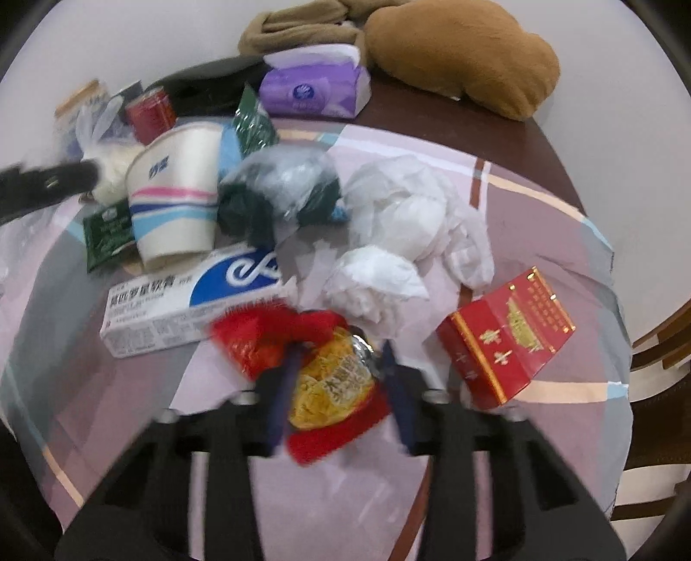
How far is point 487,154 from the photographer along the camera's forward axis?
267mm

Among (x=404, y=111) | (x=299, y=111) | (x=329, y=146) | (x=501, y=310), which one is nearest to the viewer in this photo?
(x=501, y=310)

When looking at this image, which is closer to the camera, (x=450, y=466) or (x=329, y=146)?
(x=450, y=466)

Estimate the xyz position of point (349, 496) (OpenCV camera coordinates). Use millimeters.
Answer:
(4, 107, 99)

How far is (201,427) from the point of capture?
0.065 metres

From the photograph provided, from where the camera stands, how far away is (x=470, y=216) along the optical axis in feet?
0.523

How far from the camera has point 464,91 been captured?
0.361 m

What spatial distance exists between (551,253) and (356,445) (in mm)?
215

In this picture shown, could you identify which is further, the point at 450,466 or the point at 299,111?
the point at 299,111

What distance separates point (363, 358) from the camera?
113mm

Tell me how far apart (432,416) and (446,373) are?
0.069 meters

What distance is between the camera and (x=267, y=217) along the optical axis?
12.4 cm

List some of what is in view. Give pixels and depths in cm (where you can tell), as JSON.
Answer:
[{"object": "red cigarette box", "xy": [505, 341], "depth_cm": 11.8}, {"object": "counter", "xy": [568, 439]}]

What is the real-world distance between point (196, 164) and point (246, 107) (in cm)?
11.5

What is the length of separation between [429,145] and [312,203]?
196 millimetres

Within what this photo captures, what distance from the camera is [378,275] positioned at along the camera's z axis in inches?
4.66

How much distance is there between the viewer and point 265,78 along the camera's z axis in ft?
0.882

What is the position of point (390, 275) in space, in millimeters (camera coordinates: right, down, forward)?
(22, -2, 119)
